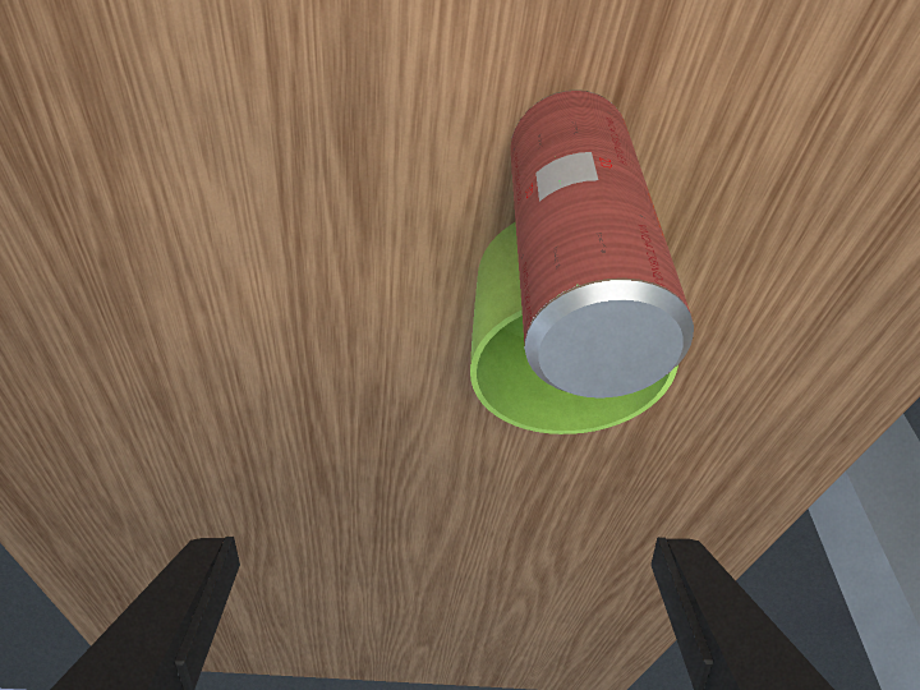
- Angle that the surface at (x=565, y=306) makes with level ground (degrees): 44
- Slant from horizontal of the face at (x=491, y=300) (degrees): 87
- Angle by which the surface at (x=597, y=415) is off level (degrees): 88
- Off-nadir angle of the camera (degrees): 46
